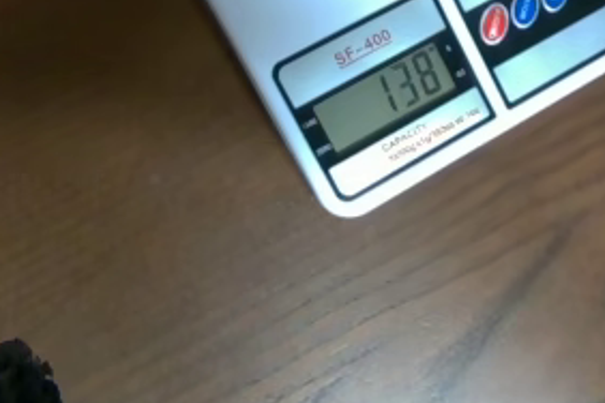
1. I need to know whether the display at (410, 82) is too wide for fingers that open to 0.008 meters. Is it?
yep
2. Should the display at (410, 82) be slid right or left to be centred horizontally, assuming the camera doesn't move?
left
